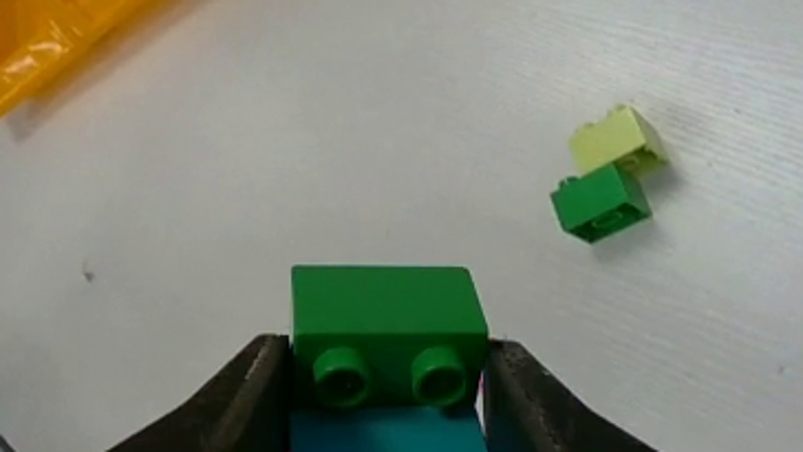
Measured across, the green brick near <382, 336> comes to 1.2 in.
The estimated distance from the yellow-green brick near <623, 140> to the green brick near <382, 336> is 10.1 in.
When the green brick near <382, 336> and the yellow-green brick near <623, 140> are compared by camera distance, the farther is the yellow-green brick.
